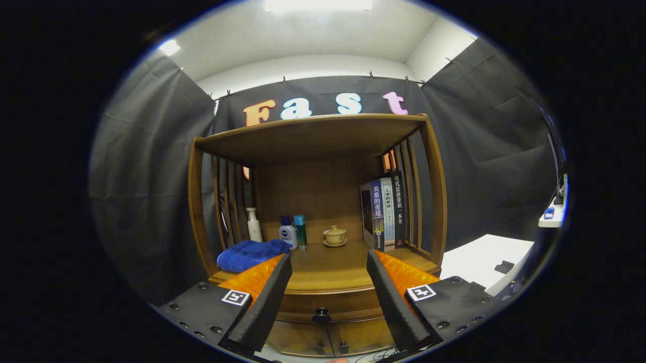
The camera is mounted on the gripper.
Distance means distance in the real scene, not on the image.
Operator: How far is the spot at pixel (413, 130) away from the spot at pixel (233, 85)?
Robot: My estimate is 1792 millimeters.
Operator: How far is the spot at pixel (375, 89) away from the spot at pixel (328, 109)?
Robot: My estimate is 499 millimeters.
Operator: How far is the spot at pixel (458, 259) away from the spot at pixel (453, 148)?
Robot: My estimate is 1023 millimeters.
